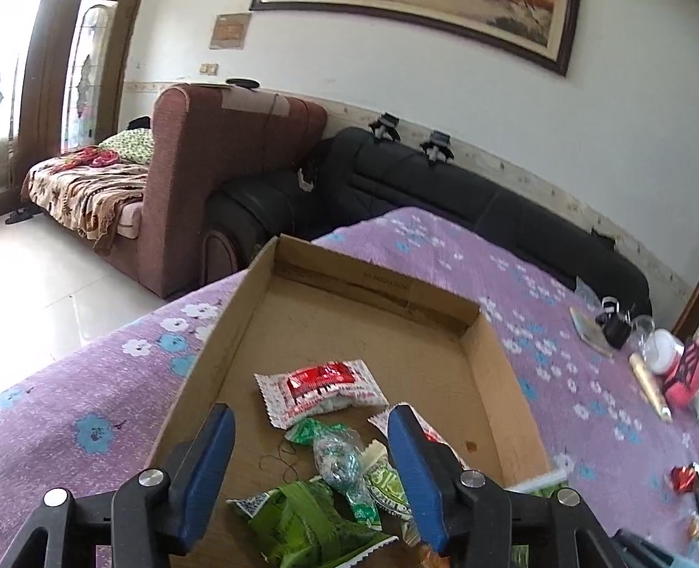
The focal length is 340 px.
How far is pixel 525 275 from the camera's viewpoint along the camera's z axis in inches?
23.98

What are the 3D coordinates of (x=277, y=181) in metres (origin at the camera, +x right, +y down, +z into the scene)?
(-0.305, -0.454, 1.431)

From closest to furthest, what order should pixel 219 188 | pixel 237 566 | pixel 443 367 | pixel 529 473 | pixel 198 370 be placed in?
pixel 237 566
pixel 198 370
pixel 529 473
pixel 443 367
pixel 219 188

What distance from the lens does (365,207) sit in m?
1.53

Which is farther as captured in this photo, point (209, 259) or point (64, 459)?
point (209, 259)

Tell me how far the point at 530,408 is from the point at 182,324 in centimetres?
29.8

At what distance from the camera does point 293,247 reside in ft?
0.94

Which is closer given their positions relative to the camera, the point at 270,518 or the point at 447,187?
the point at 270,518

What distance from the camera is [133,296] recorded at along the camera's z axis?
1320 mm

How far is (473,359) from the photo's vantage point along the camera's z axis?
289mm

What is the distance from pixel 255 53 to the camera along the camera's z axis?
1.79 m

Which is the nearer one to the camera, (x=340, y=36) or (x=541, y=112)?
(x=541, y=112)

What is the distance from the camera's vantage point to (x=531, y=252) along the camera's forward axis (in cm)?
137.5

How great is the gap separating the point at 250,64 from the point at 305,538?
94.10 inches

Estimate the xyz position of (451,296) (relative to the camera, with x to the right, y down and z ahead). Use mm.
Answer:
(94, 10, 308)

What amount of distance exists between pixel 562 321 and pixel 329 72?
180.6 cm

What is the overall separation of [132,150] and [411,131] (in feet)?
5.53

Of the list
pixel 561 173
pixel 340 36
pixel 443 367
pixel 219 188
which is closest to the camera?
pixel 443 367

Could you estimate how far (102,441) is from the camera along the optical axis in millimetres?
121

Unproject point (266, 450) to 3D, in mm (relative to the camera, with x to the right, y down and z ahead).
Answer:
(-41, 84, 155)

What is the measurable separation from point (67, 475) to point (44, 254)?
78.61 inches

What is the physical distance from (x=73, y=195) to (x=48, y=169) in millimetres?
529

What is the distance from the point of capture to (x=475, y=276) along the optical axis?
497 millimetres
